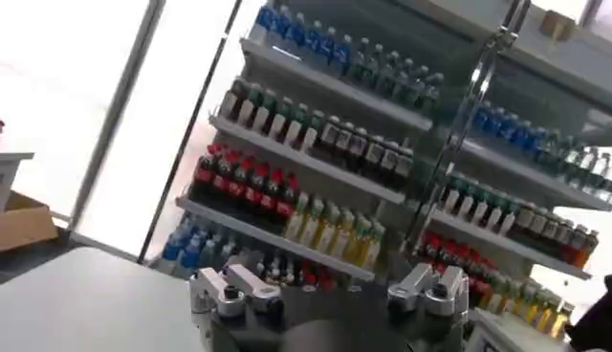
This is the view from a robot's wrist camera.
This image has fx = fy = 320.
Point 99,69 sits 185 cm from the camera.
The depth of point 421,187 is 128 cm.
The photo places point 239,244 at a depth of 146 cm.
Measured from the camera, the farther of point 568,108 and point 343,269 is point 568,108.
Measured from the camera, point 576,251 is 149 cm away.
The segment joining point 421,187 and point 343,269 has a length of 47 cm.
